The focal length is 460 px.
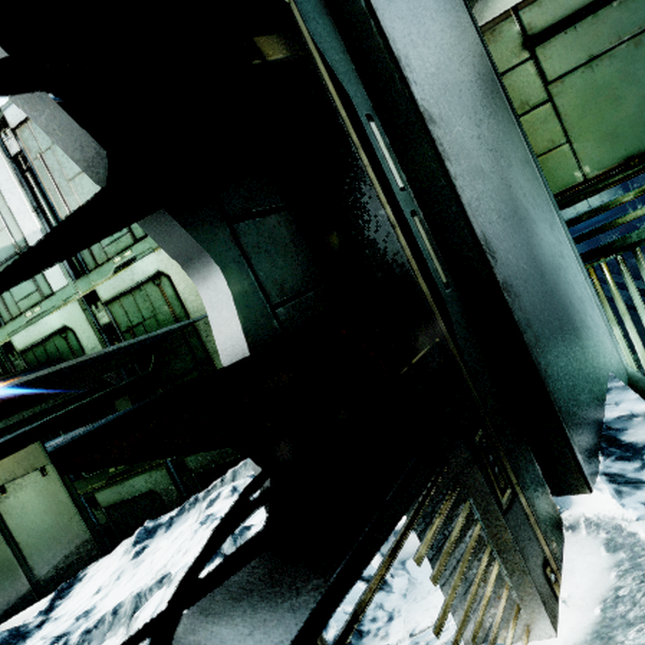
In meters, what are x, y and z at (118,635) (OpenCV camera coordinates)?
(-1.61, 2.47, 3.54)

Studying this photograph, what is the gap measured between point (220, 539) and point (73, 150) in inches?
32.0

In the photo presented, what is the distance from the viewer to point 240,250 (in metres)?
1.11

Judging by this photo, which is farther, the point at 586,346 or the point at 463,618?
the point at 586,346

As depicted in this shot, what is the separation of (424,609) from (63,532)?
7557 millimetres

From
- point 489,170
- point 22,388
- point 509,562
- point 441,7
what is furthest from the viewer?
point 22,388

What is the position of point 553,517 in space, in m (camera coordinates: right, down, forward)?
(0.75, 0.64, 1.50)

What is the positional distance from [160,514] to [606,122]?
7.36m

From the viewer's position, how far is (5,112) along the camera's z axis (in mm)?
6118

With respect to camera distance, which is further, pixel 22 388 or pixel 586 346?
pixel 22 388

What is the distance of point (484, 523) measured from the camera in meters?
1.30

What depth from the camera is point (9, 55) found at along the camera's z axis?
2.54 ft

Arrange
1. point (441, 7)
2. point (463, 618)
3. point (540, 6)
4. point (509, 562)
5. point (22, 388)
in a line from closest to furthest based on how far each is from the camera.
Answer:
1. point (463, 618)
2. point (509, 562)
3. point (441, 7)
4. point (22, 388)
5. point (540, 6)

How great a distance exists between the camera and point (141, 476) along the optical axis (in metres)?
6.70

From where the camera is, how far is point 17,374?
235 inches

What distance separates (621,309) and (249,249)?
4823 millimetres

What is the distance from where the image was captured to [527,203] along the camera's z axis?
7.57ft

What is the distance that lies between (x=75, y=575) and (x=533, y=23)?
970 cm

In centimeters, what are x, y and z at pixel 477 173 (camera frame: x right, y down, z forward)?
(60, -57, 180)

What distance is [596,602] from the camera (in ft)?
4.11

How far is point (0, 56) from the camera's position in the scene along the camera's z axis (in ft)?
2.77

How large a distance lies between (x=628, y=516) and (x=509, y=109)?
89.3 inches

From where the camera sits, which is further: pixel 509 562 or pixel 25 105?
pixel 509 562
